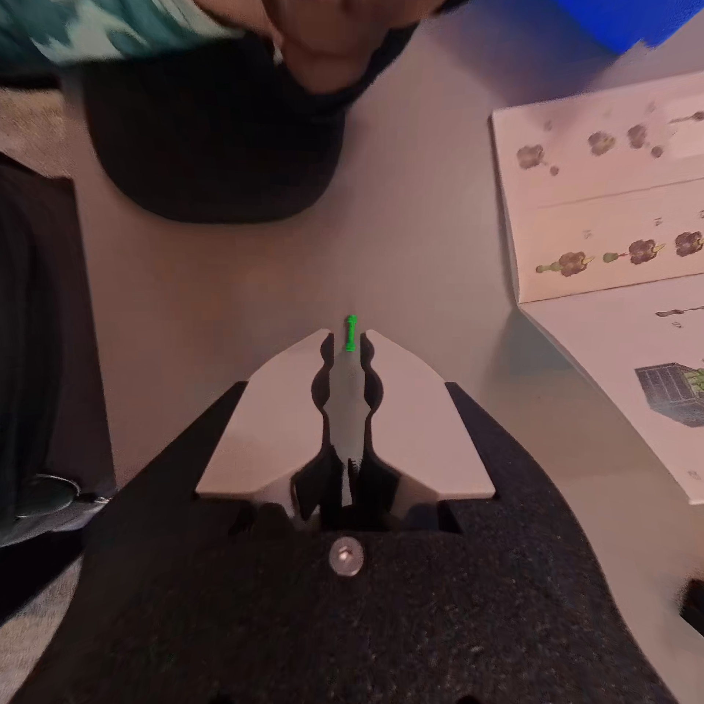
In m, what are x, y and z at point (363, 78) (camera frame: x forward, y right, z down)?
(0.111, 0.004, -0.103)

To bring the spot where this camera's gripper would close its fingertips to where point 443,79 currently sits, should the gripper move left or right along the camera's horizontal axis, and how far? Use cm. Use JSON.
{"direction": "right", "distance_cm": 4.9}

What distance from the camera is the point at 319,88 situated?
109 millimetres

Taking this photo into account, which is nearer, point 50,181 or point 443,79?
point 443,79

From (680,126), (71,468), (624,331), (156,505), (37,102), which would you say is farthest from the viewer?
(37,102)

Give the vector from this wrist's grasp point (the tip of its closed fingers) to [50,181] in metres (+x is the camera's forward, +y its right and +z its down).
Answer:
(0.075, -0.222, -0.119)

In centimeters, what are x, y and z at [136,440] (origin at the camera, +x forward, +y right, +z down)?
(17.0, -12.5, 5.1)

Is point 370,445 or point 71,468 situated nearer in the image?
point 370,445

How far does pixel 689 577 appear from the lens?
0.169 metres

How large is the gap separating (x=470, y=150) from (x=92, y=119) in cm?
19.0

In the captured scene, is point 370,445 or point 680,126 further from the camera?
point 680,126

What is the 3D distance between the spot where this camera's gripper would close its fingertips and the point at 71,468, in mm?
204

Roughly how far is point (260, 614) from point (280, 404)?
0.050 meters

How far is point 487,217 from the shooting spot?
0.519 feet

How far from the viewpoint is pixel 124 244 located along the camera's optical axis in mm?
163

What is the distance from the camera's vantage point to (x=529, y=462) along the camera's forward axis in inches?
2.79

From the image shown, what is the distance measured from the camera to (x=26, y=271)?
17.1 cm

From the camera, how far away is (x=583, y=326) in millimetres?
137

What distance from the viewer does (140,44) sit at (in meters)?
0.130

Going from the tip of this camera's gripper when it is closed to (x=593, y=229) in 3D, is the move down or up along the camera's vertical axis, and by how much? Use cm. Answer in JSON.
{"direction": "up", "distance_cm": 5.6}

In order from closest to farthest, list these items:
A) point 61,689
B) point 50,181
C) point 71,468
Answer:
point 61,689 < point 71,468 < point 50,181

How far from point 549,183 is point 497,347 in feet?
0.291

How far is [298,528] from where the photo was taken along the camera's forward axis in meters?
0.171

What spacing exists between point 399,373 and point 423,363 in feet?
0.036

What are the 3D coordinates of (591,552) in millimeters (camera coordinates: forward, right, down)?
(54, 44, 37)

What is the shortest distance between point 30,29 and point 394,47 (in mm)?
164

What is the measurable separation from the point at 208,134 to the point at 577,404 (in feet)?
0.780
